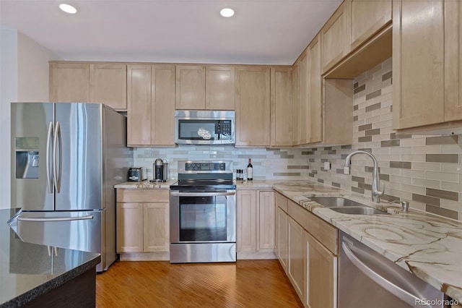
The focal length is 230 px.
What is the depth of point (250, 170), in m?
3.285
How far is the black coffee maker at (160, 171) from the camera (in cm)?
308.4
